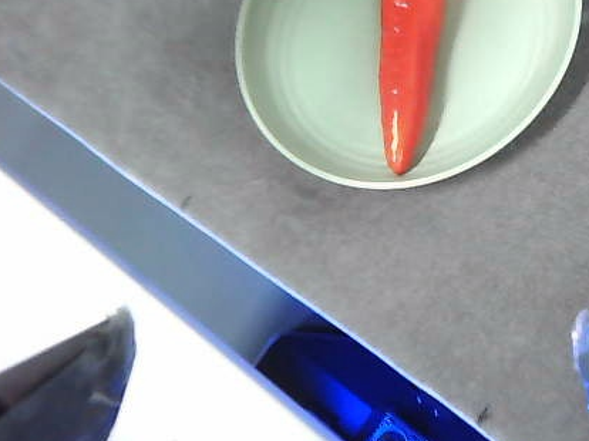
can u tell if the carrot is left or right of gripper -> Right
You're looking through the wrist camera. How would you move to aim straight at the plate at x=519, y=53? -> Right 0.09 metres, up 0.02 metres
